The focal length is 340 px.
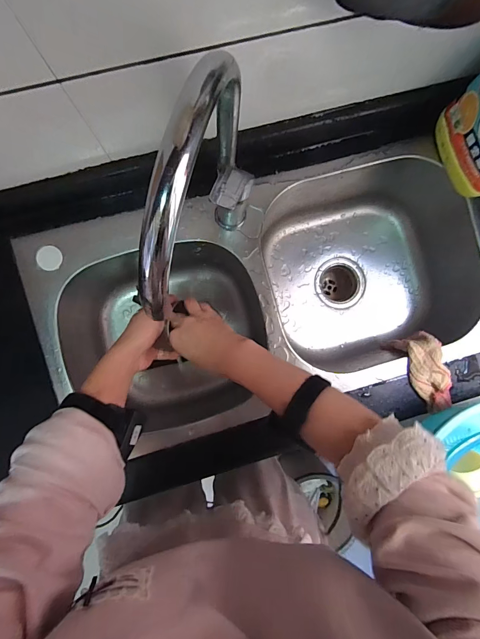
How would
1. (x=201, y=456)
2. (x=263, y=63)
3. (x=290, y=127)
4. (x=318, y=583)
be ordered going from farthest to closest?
(x=201, y=456) > (x=263, y=63) > (x=290, y=127) > (x=318, y=583)

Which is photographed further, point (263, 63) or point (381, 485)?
point (263, 63)

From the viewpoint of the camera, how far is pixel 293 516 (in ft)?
1.680

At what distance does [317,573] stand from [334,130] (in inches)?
23.67

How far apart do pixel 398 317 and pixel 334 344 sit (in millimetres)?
154

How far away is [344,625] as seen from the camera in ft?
0.677

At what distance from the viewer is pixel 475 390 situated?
0.558 metres

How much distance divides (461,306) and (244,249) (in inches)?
17.74

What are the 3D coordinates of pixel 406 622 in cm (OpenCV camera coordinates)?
(10.0, 18.2, 19.4)

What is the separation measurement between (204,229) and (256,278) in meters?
0.116

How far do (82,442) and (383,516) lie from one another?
0.276 metres

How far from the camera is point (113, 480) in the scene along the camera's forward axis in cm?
34.4

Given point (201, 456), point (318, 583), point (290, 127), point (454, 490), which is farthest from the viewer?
point (201, 456)

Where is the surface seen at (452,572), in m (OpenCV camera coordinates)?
(0.133, 0.159, 0.203)

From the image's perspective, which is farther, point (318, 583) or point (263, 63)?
point (263, 63)

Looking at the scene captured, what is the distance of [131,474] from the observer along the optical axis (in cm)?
69.7

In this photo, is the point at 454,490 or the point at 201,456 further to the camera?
the point at 201,456

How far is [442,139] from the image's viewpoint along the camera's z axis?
0.535m

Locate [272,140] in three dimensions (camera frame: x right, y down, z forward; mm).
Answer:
(49, -269, 518)

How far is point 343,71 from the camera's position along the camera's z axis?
2.021 feet

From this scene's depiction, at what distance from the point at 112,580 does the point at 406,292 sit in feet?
2.375

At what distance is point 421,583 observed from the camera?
0.682ft

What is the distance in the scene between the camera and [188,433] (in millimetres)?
532
